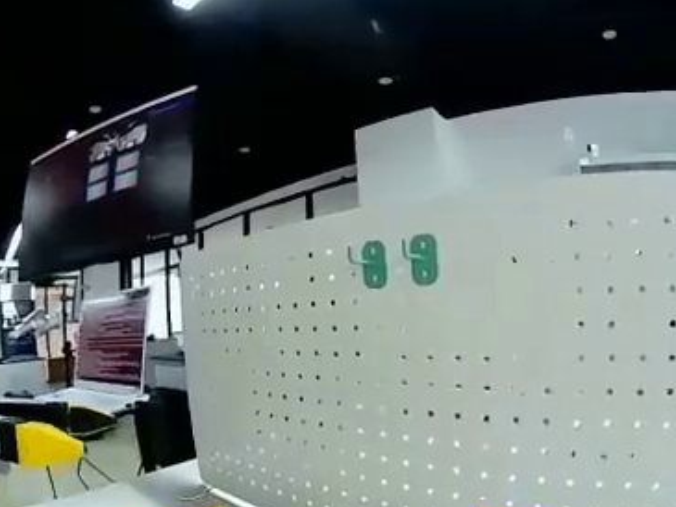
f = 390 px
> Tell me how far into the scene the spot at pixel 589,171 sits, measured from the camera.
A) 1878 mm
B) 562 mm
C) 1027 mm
A
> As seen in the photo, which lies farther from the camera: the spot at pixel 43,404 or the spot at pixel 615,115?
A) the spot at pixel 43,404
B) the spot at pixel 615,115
B
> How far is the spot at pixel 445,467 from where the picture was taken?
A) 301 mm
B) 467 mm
A
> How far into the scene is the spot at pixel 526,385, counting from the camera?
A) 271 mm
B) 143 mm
A
